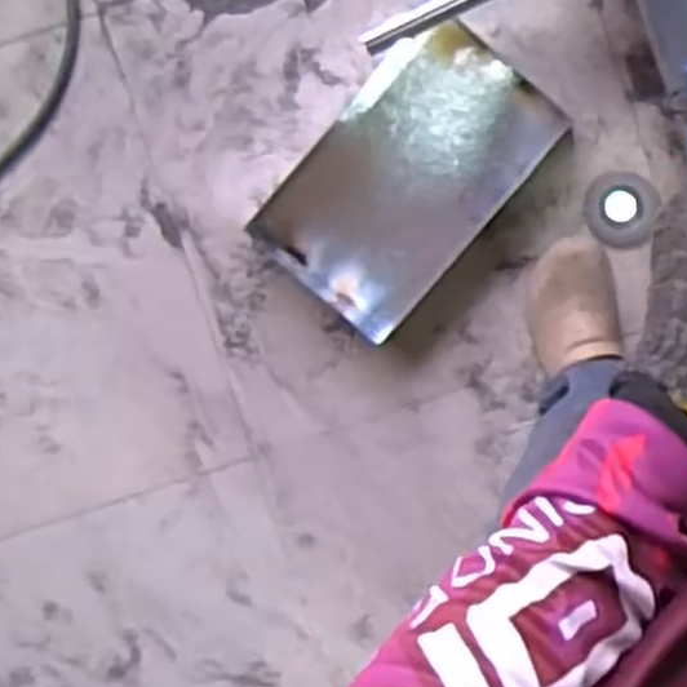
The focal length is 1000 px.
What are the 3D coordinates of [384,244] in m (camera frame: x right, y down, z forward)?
(0.053, -0.128, 1.284)

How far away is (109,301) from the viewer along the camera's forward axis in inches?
53.34

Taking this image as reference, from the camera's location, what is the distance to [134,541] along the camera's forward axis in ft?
4.659

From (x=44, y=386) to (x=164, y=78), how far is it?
420mm

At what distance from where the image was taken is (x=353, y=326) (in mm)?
1271

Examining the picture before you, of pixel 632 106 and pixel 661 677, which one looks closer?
pixel 661 677

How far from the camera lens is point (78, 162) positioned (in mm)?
1310

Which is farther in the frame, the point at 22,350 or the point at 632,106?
the point at 22,350

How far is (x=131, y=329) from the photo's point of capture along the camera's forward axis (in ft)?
4.470

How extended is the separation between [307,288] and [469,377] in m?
0.246

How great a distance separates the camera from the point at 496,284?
1.273m

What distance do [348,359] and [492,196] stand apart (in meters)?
0.275

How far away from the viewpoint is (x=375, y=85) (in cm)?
122.7

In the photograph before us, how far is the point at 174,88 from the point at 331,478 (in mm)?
533

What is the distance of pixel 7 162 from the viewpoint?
1330 mm

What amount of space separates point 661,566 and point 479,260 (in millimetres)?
882

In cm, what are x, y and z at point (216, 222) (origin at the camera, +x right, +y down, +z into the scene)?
(-16.0, -15.8, 131.2)

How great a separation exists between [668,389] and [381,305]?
0.871m

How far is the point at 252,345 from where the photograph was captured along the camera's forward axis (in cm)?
132.0

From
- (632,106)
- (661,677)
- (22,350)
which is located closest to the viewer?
(661,677)

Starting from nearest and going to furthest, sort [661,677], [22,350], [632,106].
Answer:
[661,677] → [632,106] → [22,350]

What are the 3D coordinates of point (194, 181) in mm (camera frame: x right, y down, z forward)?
(-188, -211, 1308)
